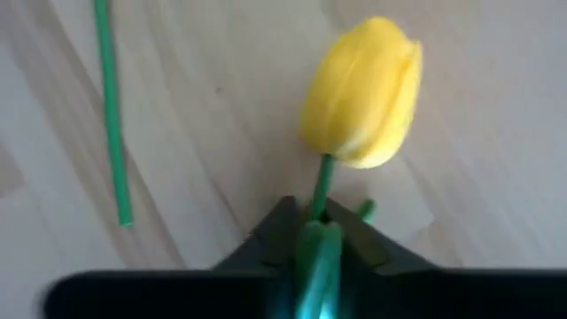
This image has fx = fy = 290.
Of the yellow tulip at <363, 93> and the spot at <27, 209>, the more remote from the camera is the spot at <27, 209>.
Of the spot at <492, 134> and the spot at <389, 101>, the more remote from the camera is the spot at <492, 134>.
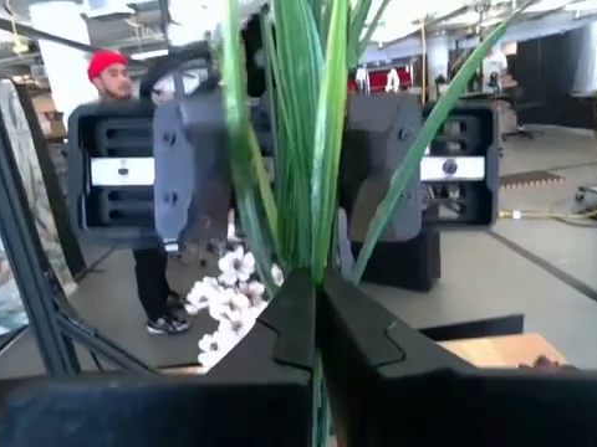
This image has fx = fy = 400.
Of the spot at <462, 175> and the spot at <505, 298>, the more remote from the camera is the spot at <505, 298>.
Of the spot at <168, 396> and the spot at <26, 350>, the more remote from the camera is the spot at <26, 350>.
